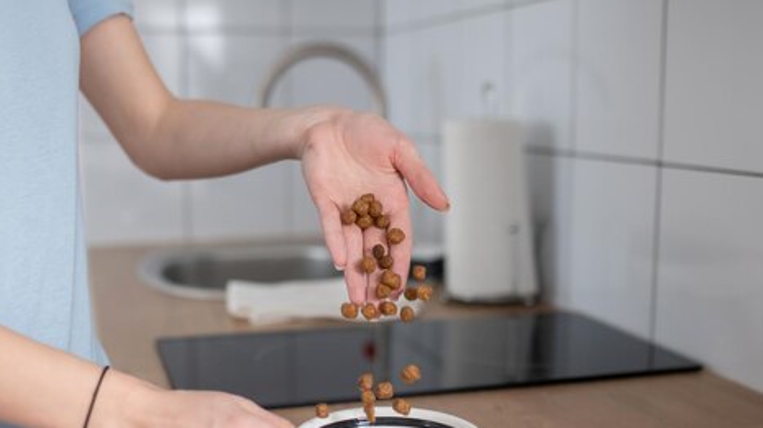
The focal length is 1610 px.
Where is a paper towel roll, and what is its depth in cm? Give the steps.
Position in the image: (488, 212)
Endpoints: (481, 118), (494, 300)
Span in the image = sqrt((494 - 481)^2 + (300 - 118)^2) = 182 px
Actual span ≈ 21.1 cm
Distance = focal length * actual span / span in the image = 1610 * 21.1 / 182 = 186.7 cm
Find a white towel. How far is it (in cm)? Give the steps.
Position in the image: (287, 300)
Endpoints: (227, 300), (417, 300)
Span in the image = 417 - 227 = 190 px
Actual span ≈ 22.0 cm
Distance = focal length * actual span / span in the image = 1610 * 22.0 / 190 = 186.4 cm
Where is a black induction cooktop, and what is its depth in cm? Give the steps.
Position in the image: (419, 346)
Endpoints: (168, 366), (699, 366)
Span in the image = 699 - 168 = 531 px
Actual span ≈ 53.9 cm
Distance = focal length * actual span / span in the image = 1610 * 53.9 / 531 = 163.4 cm
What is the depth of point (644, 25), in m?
1.66
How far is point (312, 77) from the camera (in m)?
2.49
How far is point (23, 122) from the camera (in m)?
1.33
